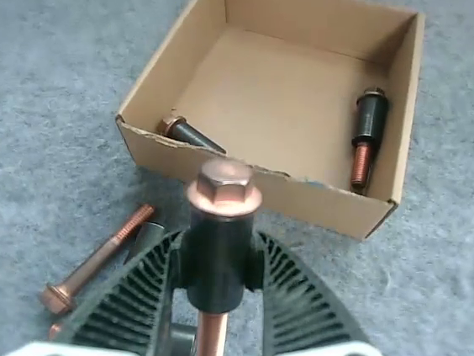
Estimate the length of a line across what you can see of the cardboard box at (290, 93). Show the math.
Physical size ≈ 15.1 cm
Edges: (158, 50), (409, 133)
Apparent size = √((409 − 158)² + (133 − 50)²) = 264 px
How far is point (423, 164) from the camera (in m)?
0.252
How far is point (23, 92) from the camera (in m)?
0.278
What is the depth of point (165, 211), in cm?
23.1
